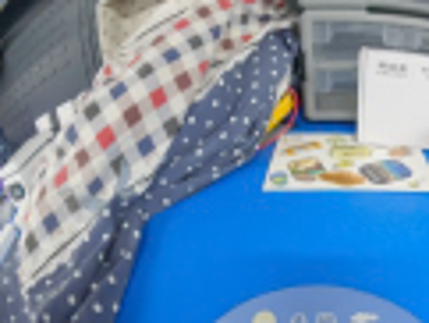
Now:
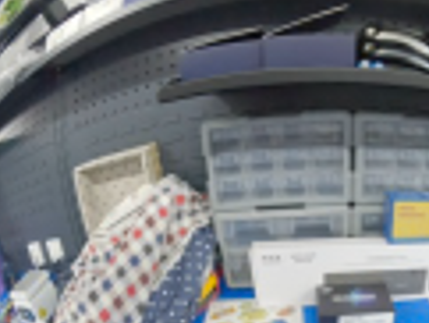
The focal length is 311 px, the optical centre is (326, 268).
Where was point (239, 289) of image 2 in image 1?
[325, 121]
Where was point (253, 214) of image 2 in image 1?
[363, 16]
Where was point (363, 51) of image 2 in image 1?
out of view
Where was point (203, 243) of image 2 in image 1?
[280, 48]
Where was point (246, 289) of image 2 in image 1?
[336, 121]
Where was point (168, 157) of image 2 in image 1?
out of view
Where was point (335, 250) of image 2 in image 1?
out of view
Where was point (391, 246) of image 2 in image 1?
out of view
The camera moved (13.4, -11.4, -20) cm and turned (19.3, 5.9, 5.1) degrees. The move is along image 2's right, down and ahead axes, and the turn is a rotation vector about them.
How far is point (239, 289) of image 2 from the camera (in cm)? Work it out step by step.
Match in image 1: (325, 121)
Lens distortion: too large to triangulate
Estimated depth ≈ 71.6 cm
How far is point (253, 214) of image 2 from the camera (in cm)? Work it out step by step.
Match in image 1: (363, 16)
Lens distortion: too large to triangulate
Estimated depth ≈ 61.4 cm
